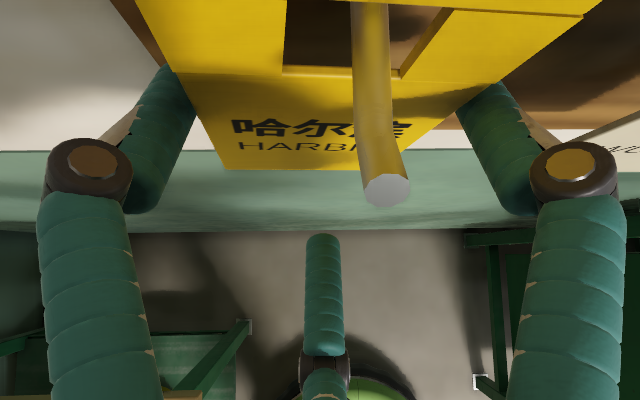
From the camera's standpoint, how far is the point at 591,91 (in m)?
0.20

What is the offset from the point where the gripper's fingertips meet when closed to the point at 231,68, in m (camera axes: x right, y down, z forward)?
(-0.020, -0.014, -0.048)

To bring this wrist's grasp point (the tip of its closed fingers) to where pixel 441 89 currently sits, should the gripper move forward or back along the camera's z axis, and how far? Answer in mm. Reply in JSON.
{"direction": "back", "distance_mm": 35}

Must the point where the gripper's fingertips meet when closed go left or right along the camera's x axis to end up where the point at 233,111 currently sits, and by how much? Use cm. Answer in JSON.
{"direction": "left", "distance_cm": 2.4}

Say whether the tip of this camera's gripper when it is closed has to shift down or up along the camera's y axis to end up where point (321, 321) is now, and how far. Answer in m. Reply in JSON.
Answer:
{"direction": "down", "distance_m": 0.053}

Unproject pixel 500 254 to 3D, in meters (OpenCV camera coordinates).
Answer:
(0.675, 0.204, 1.517)

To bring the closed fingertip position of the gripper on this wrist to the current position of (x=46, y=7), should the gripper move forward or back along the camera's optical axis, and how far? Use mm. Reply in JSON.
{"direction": "forward", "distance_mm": 22}

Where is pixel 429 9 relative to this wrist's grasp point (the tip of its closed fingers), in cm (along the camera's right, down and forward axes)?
(3.4, -4.9, 0.2)

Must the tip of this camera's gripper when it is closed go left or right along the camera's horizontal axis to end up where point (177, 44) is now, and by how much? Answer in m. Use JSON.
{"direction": "left", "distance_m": 0.027}

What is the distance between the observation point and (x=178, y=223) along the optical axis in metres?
1.10

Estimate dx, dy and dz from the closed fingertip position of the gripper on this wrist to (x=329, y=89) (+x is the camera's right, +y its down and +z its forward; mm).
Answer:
(0, -13, -36)

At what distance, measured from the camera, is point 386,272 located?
1.49m

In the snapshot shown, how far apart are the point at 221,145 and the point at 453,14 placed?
94mm

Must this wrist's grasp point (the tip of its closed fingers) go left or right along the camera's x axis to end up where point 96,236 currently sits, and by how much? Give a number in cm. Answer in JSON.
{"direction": "left", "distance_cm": 3.8}

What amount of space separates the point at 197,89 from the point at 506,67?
67mm

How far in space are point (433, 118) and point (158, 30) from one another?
0.08m

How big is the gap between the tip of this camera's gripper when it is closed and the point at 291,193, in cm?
47.4

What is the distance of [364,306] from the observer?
1.47 m

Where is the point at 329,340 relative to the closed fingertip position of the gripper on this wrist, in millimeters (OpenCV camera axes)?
(1, 58, 1)

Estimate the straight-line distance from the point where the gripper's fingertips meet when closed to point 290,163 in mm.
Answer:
43
